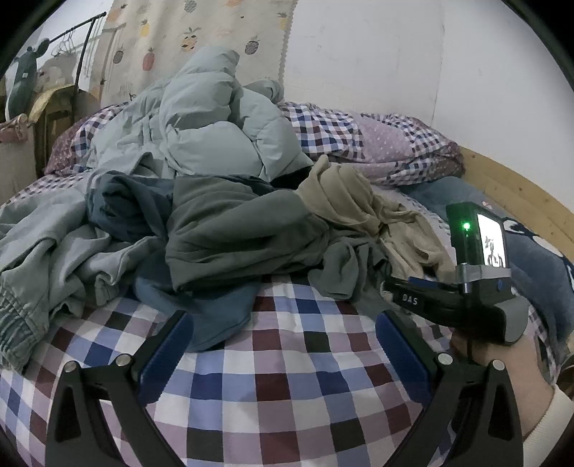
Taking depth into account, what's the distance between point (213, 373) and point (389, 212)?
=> about 0.363 m
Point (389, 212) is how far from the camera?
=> about 0.360 m
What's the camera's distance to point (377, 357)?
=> about 0.186 m
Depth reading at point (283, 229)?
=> about 0.217 m
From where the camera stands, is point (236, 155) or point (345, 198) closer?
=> point (345, 198)
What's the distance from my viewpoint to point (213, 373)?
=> about 0.145 m
